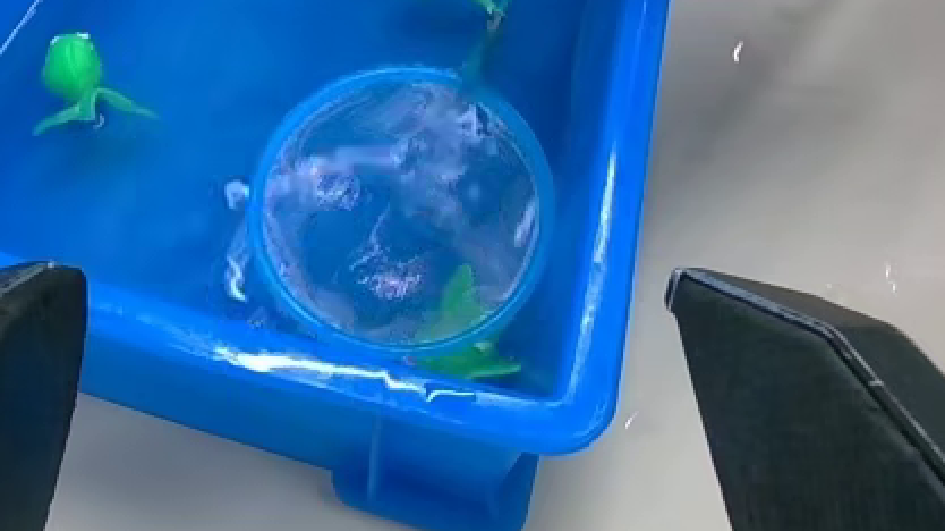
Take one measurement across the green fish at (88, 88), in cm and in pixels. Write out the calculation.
Actual span ≈ 2.5 cm
Edge pixels: (80, 34), (94, 121)
Span in pixels = √((94 - 80)² + (121 - 34)²) = 88 px
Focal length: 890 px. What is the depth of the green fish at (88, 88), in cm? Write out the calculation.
Depth = focal length × actual span / span in pixels = 890 × 2.5 / 88 = 25.3 cm
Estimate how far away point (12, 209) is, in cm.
24.4
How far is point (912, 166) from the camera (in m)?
0.274
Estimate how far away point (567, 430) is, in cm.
15.1
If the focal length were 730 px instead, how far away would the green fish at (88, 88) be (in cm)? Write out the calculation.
Depth = focal length × actual span / span in pixels = 730 × 2.5 / 88 = 20.7 cm
